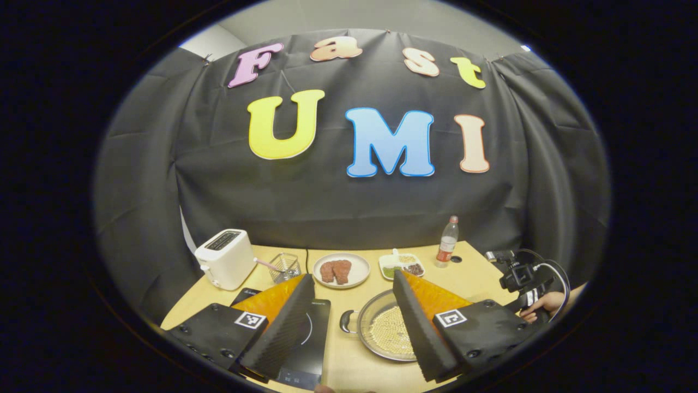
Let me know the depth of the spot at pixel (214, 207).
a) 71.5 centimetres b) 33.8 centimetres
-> a
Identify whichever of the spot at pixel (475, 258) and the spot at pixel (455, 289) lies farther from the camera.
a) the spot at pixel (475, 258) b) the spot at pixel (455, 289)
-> a
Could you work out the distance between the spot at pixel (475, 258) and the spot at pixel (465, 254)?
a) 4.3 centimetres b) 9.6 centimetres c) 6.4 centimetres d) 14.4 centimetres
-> c
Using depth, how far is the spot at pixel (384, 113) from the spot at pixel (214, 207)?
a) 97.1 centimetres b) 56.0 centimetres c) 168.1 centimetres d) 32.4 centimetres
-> a
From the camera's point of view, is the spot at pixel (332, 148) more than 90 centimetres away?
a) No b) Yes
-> a
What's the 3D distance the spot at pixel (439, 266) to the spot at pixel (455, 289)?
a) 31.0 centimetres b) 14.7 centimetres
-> b
